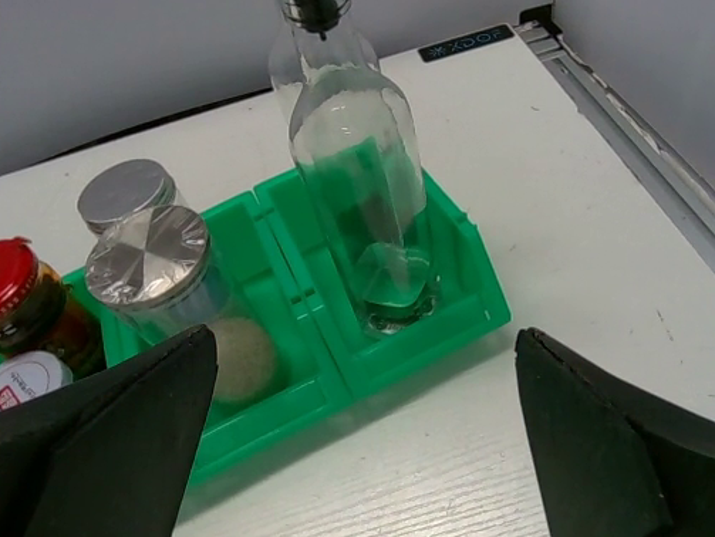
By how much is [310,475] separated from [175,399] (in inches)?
10.45

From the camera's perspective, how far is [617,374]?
0.36 m

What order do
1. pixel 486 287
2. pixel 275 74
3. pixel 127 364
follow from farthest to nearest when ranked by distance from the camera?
pixel 486 287 > pixel 275 74 > pixel 127 364

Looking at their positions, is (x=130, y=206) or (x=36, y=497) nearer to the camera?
(x=36, y=497)

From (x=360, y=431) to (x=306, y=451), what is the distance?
3.9cm

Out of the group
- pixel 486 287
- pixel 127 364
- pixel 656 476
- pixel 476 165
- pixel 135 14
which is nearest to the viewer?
pixel 656 476

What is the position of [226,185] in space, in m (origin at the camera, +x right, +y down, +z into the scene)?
(-0.132, -0.084, 0.575)

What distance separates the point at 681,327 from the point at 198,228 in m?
0.32

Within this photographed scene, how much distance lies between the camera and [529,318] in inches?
15.83

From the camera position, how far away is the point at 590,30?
60.3 cm

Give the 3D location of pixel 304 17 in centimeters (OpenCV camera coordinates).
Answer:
(-2.2, -10.4, 23.3)

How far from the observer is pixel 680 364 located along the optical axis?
35.4 centimetres

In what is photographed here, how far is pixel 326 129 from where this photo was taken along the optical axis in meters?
0.27

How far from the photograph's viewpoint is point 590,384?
0.10 metres

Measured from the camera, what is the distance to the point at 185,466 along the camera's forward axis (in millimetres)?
130

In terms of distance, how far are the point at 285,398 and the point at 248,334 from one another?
47 millimetres

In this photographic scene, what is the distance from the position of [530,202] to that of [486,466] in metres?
0.23

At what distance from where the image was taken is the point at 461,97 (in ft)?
1.93

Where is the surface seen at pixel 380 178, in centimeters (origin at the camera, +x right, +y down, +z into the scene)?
(1.2, -4.7, 29.2)

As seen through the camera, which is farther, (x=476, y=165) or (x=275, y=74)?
(x=476, y=165)

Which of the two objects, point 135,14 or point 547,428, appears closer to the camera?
point 547,428

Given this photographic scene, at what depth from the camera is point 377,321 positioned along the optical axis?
0.39 metres

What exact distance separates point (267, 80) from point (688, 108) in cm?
48.0
